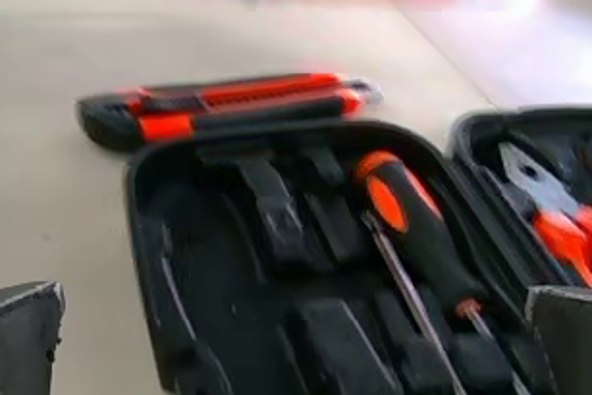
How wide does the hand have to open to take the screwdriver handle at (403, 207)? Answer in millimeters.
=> ~22 mm
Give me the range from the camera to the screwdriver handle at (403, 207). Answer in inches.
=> ~11.9 in
